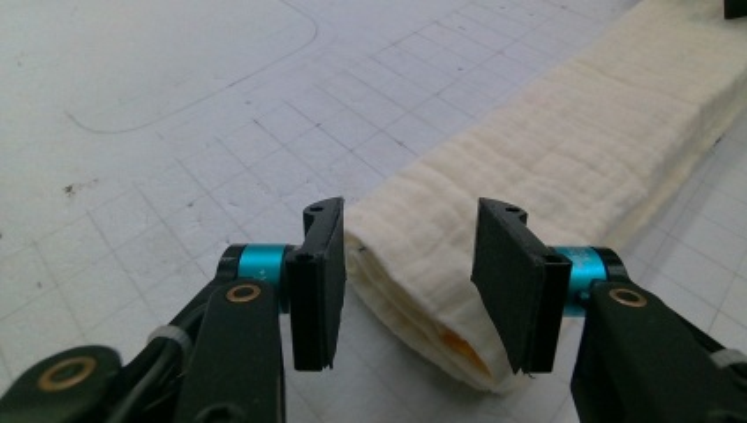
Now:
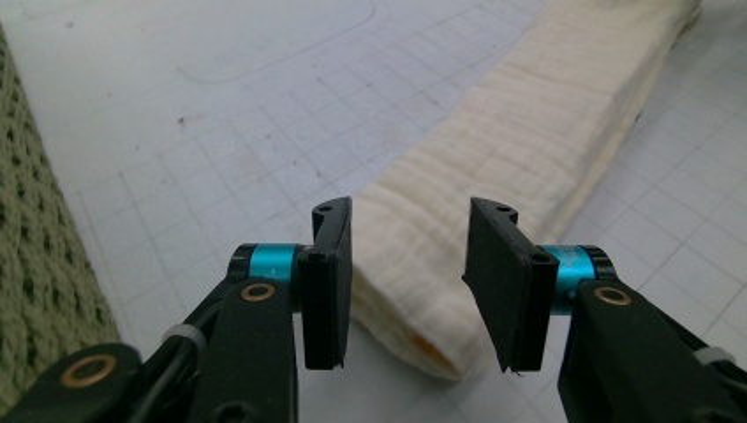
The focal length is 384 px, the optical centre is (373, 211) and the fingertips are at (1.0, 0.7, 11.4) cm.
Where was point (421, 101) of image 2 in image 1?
[384, 143]
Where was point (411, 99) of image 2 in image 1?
[371, 141]
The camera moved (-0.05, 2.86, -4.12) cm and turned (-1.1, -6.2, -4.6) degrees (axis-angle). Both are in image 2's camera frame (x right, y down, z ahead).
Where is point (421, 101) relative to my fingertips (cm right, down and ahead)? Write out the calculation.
Same point in image 1: (384, 143)
Lens distortion: small
Corrected for the turn = (384, 143) rotated by (1.1, 6.2, 4.6) degrees = (432, 137)
Shift in y = 137 - 101 = 36 px
Pixels from centre = 137 - 211 = -74 px
Depth = (focal length * move down - pixels from centre * move ahead) / shift = (384 * 2.86 - (-74) * (-4.12)) / 36 = (1098.24 - 304.88) / 36 = 793.36 / 36 = 22.0 cm
Right of the camera = (x - centre x) * depth / focal length = (421 - 373) * 22.0 / 384 = 2.8 cm
Down from the camera = (y - centre y) * depth / focal length = (101 - 211) * 22.0 / 384 = -6.3 cm
From the fingertips = (right, down, depth) - fingertips = (2.8, -6.3, 22.0) - (1.0, 0.7, 11.4) = (1.8, -7.0, 10.6) cm
Would closing now pinch that exact spot? no
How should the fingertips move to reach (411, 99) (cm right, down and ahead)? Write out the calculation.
Same point in image 1: (371, 141)
Lens distortion: small
Corrected for the turn = (371, 141) rotated by (1.1, 6.2, 4.6) degrees = (419, 135)
Shift in y = 135 - 99 = 36 px
Pixels from centre = 135 - 211 = -76 px
Depth = (focal length * move down - pixels from centre * move ahead) / shift = (384 * 2.86 - (-76) * (-4.12)) / 36 = (1098.24 - 313.12) / 36 = 785.12 / 36 = 21.8 cm
Right of the camera = (x - centre x) * depth / focal length = (411 - 373) * 21.8 / 384 = 2.2 cm
Down from the camera = (y - centre y) * depth / focal length = (99 - 211) * 21.8 / 384 = -6.4 cm
From the fingertips = (right, down, depth) - fingertips = (2.2, -6.4, 21.8) - (1.0, 0.7, 11.4) = (1.2, -7.1, 10.4) cm
Would closing now pinch that exact spot? no
